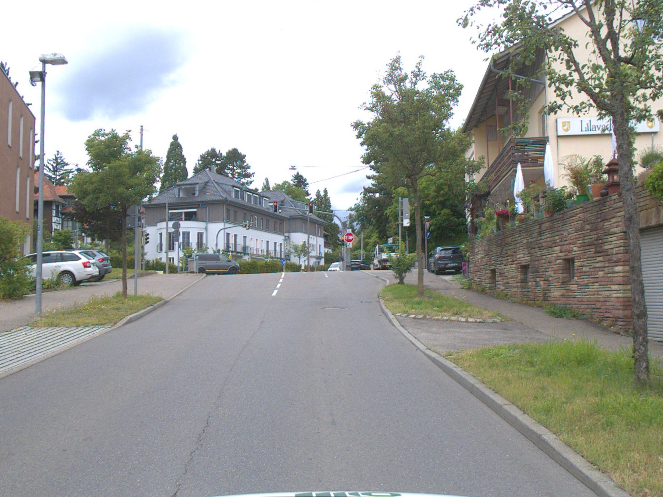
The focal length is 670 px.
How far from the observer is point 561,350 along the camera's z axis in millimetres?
8082

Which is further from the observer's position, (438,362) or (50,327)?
(50,327)

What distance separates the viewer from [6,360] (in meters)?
9.65

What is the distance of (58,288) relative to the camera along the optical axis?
25238 millimetres

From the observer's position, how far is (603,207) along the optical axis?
47.2 ft

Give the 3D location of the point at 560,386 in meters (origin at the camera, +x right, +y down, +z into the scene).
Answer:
(2.20, 1.27, 6.53)

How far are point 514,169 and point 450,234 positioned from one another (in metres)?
29.0

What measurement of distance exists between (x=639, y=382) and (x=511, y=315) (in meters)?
9.03

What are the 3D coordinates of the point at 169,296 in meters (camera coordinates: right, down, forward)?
(-5.56, 1.56, 22.84)

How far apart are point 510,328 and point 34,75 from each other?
40.3ft

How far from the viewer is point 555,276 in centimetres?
1676

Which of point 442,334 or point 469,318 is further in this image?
point 469,318

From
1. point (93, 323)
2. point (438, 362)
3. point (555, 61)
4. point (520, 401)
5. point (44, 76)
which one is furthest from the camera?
point (44, 76)

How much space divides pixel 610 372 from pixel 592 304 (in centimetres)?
803

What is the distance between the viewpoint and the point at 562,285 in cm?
1637

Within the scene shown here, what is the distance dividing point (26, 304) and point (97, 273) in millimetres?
8756

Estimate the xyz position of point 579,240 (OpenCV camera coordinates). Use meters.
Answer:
(5.67, -0.17, 15.45)

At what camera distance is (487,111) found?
33351 mm

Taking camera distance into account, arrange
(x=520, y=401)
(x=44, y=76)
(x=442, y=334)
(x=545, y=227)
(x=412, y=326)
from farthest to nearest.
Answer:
1. (x=545, y=227)
2. (x=44, y=76)
3. (x=412, y=326)
4. (x=442, y=334)
5. (x=520, y=401)

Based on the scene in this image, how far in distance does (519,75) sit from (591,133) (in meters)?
18.8

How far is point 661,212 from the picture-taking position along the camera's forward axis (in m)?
12.0

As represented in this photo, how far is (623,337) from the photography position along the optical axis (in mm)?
12149

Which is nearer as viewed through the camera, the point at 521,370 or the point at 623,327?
the point at 521,370
